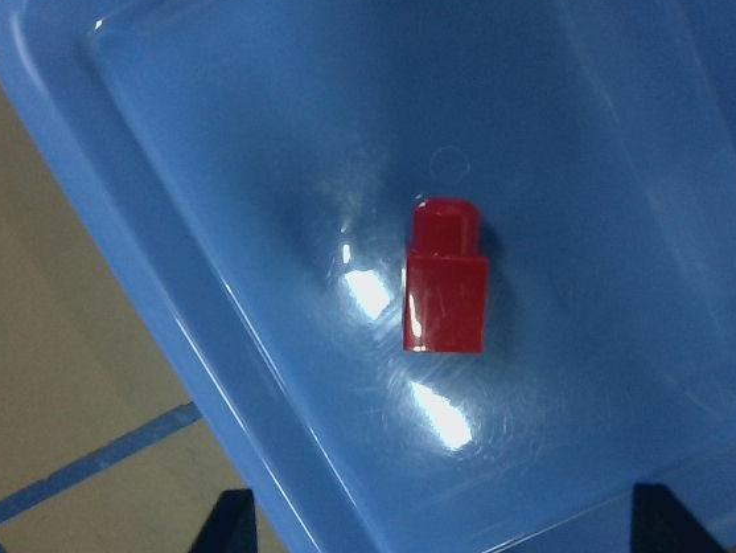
Q1. Compute the depth of point (617,298) in camera coordinates.
A1. 26.0cm

Q2. What distance separates point (276,57) from the camera?
A2. 24.4cm

Q3. How far is point (617,298) from point (81,353)?
A3. 23.5cm

Q4. hey which is further back, point (161,492) or point (463,16)
A4. Point (161,492)

